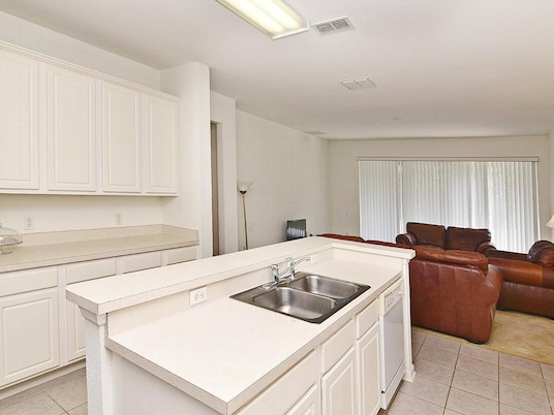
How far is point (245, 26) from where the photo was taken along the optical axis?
2.52 metres

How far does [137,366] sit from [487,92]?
14.6 ft

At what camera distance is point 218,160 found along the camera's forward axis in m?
4.37

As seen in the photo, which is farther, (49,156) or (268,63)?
(268,63)

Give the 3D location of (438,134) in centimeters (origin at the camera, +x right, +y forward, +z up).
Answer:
(330, 657, 149)

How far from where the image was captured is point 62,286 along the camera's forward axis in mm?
2332

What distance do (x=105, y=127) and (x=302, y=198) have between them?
174 inches

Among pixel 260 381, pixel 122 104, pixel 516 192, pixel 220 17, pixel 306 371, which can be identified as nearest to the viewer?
pixel 260 381

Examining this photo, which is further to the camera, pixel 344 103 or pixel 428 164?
pixel 428 164

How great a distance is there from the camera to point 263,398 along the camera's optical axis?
39.6 inches

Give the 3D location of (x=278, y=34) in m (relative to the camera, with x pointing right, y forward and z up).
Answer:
(0.01, 2.16, 1.18)

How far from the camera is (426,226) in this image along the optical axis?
6.55m

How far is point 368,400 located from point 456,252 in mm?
2032

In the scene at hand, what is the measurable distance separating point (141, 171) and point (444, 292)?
3.30 meters

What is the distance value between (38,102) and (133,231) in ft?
4.92

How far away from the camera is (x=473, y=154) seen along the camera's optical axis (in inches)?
260

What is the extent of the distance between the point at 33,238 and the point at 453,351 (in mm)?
3867

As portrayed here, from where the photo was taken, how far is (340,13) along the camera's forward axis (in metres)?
2.30

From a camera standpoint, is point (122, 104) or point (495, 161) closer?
point (122, 104)

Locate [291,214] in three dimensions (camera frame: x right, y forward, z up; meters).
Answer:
(0.29, 6.33, -0.13)

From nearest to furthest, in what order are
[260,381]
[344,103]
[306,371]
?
[260,381]
[306,371]
[344,103]

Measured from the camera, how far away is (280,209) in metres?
5.98

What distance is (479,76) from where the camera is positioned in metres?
3.35
